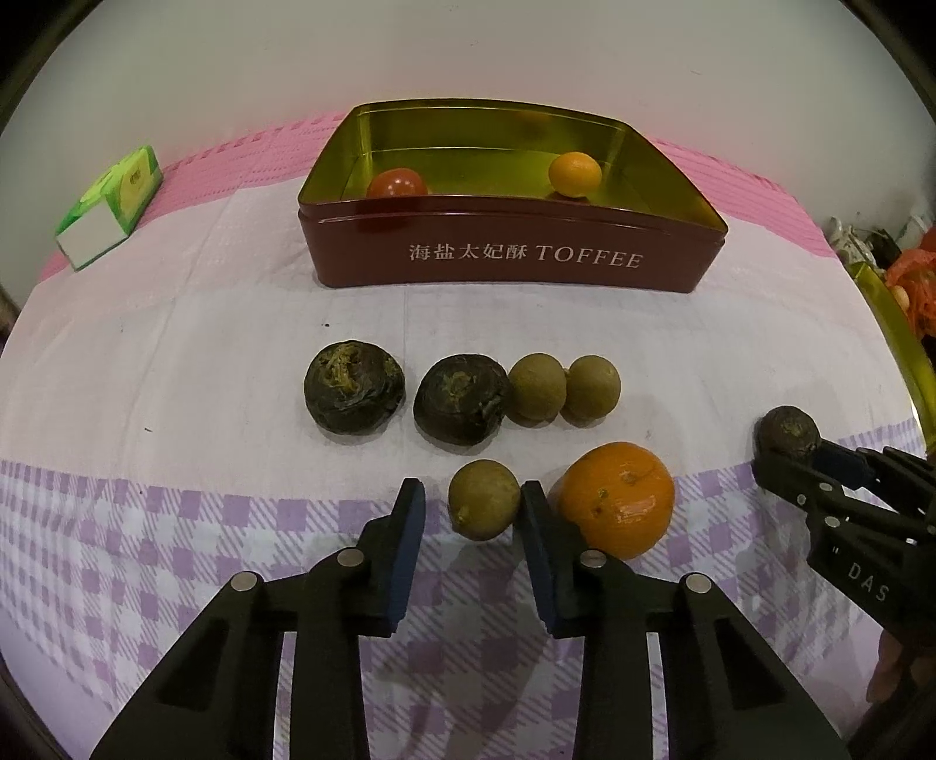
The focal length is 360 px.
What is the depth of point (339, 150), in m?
0.186
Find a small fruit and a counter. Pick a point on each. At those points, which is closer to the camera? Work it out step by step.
Small fruit: pixel (484, 508), depth ≈ 10.6 cm
Counter: pixel (175, 351), depth ≈ 14.8 cm
Depths: 10.6 < 14.8
Answer: small fruit
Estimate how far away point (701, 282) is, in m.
0.199
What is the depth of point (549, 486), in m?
0.132
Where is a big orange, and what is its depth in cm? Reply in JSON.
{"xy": [616, 508], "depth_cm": 9.7}
